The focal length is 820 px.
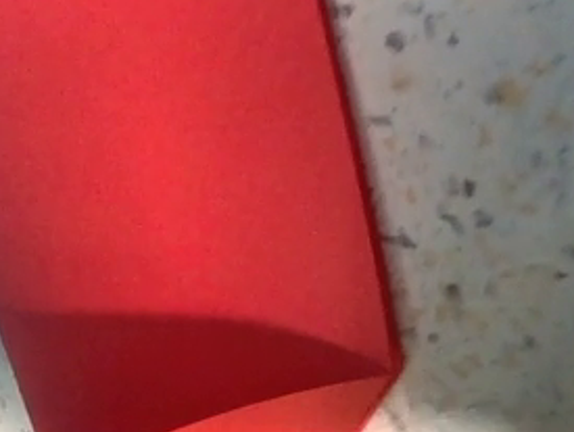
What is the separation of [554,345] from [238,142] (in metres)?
0.048

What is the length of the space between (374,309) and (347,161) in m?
0.019

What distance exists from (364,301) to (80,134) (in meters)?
0.058

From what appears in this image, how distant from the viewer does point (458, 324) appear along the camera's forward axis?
0.305 feet

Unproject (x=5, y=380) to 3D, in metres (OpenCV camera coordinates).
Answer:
(-0.062, 0.036, 0.182)

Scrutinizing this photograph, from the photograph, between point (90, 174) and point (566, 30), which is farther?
point (90, 174)

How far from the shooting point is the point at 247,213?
111 millimetres

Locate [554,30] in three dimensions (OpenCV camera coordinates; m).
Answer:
(0.025, -0.017, 0.076)

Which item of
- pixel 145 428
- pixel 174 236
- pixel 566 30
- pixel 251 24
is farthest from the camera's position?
pixel 145 428

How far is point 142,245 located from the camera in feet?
0.425

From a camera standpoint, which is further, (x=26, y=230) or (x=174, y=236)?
(x=26, y=230)

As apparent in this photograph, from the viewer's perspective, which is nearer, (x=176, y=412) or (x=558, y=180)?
(x=558, y=180)

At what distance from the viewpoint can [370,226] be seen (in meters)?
0.097

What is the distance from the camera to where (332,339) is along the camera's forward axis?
0.348 feet

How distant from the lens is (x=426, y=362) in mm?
98

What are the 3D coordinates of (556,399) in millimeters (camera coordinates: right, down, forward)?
(29, 20, 87)

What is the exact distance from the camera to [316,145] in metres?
0.099

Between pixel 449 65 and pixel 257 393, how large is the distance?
0.058 meters

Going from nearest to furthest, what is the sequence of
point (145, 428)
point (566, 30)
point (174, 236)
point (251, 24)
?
point (566, 30) < point (251, 24) < point (174, 236) < point (145, 428)

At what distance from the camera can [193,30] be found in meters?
0.108

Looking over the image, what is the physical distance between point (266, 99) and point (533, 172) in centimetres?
3.6

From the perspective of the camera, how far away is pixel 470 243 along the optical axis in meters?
0.089

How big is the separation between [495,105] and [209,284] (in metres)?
0.054
